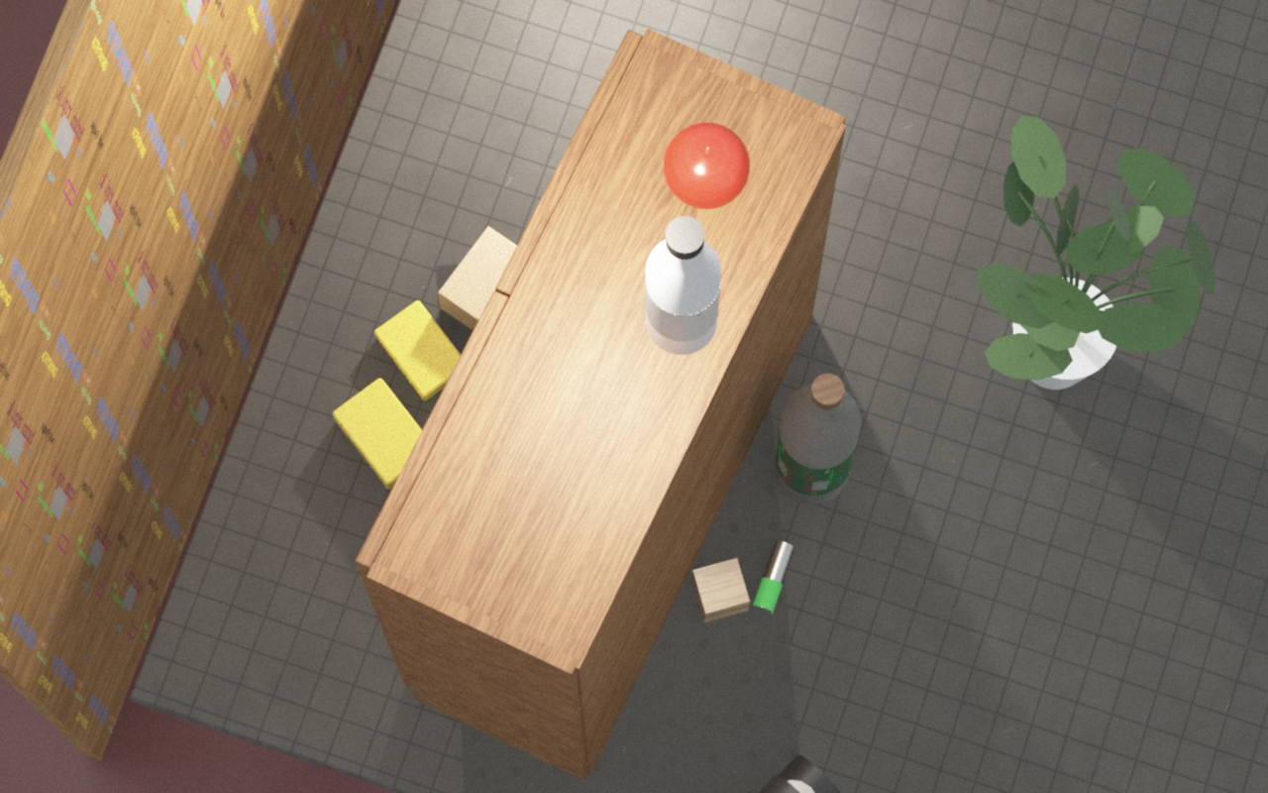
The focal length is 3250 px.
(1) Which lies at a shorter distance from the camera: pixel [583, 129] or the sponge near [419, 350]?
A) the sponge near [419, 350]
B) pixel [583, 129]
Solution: B)
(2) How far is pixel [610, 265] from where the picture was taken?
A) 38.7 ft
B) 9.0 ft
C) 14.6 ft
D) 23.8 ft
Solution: B)
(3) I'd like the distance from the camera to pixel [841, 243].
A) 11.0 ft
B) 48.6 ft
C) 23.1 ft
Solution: A)
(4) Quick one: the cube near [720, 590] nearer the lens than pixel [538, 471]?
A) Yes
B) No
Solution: B)
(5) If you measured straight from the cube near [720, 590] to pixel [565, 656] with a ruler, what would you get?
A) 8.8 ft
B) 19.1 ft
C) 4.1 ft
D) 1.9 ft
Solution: D)
